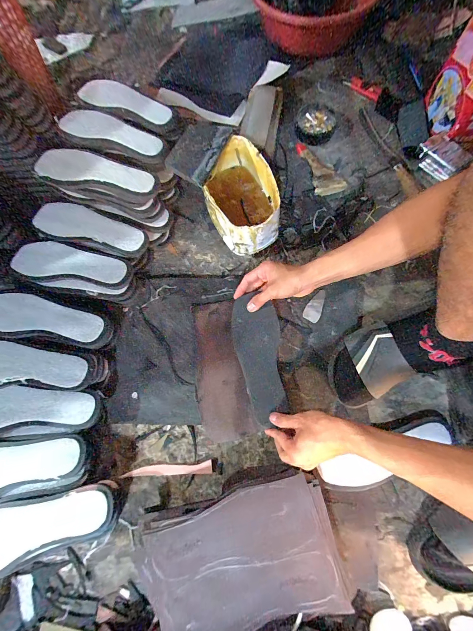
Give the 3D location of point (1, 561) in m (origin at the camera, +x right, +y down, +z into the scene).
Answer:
(-0.337, 0.354, 0.376)

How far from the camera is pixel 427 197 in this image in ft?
1.18

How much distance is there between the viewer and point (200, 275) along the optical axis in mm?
564

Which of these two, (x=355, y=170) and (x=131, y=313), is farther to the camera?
(x=355, y=170)

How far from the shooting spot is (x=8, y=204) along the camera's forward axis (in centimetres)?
54.3

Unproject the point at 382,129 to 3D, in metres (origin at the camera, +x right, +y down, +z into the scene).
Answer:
(0.346, -0.443, 0.623)

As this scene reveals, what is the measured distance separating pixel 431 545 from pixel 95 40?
1396 mm

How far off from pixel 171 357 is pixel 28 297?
0.29 meters

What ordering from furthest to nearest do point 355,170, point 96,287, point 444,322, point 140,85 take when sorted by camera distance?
point 140,85 → point 355,170 → point 96,287 → point 444,322

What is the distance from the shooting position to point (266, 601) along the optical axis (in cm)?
37.2

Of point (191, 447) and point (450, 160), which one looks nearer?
point (191, 447)

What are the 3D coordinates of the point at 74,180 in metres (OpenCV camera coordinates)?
(-0.305, -0.254, 0.494)

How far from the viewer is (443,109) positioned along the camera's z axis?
568 millimetres

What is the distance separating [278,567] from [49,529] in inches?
13.41

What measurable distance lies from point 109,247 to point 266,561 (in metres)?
0.60

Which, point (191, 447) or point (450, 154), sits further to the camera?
point (450, 154)

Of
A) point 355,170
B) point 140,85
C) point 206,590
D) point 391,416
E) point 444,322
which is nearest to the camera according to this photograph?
point 444,322

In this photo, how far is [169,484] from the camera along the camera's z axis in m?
0.46

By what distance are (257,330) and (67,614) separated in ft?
1.87

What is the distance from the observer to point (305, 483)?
15.26 inches

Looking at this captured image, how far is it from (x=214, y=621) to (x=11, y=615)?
1.122 feet

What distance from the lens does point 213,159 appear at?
46.6cm

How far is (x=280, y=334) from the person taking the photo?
0.51 meters
